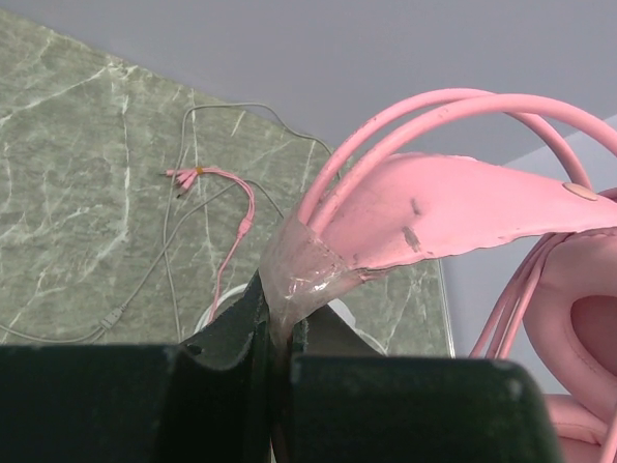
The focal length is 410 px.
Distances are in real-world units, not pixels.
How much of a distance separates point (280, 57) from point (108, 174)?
11.51 inches

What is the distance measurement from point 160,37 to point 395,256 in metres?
0.578

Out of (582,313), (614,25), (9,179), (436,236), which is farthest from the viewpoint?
(614,25)

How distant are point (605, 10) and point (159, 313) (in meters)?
0.693

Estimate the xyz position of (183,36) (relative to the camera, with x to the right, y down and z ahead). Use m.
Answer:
(-0.172, -0.269, 0.553)

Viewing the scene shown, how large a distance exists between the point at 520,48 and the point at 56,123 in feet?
2.091

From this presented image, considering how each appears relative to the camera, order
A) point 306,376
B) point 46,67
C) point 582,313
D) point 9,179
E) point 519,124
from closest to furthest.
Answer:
1. point 306,376
2. point 582,313
3. point 9,179
4. point 46,67
5. point 519,124

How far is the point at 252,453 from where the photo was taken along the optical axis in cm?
7.2

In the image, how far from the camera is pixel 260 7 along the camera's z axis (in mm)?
514

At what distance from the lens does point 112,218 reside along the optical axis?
1.635ft

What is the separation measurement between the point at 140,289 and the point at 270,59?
371 mm

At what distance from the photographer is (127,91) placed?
0.564 meters

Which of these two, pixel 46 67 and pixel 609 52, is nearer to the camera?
pixel 46 67

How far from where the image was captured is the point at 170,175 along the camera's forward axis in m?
0.564

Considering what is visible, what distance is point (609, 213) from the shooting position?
12.1cm

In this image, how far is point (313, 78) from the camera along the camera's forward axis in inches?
24.85

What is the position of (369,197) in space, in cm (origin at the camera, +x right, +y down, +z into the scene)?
(1.7, -1.0, 11.4)

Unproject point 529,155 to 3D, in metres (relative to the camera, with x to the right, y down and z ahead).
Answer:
(0.459, -0.157, 0.836)

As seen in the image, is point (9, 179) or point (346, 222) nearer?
point (346, 222)

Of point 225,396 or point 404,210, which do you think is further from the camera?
point 404,210

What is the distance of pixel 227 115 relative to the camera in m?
0.660

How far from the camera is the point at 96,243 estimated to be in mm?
479

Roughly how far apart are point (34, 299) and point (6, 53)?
0.997 ft
